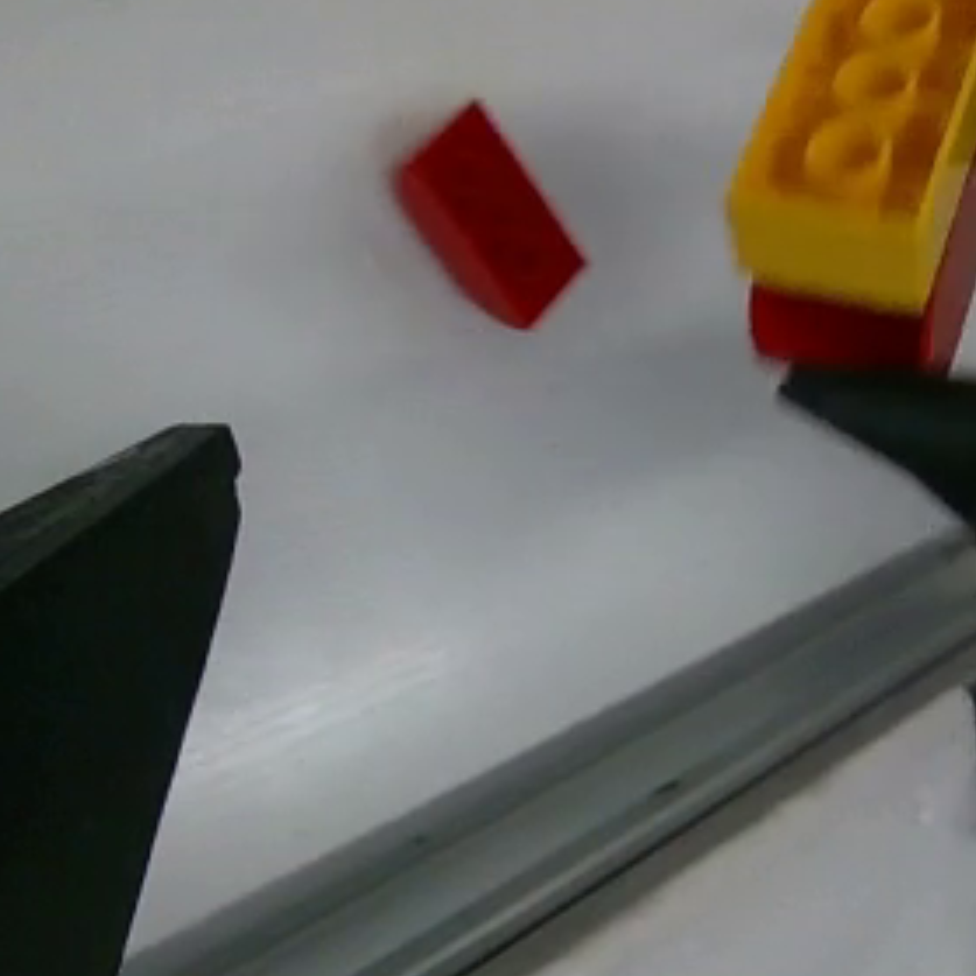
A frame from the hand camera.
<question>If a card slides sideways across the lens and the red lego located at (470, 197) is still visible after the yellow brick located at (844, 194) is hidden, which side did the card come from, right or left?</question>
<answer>right</answer>
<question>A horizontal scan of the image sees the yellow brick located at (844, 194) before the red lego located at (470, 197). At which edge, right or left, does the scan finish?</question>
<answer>left</answer>
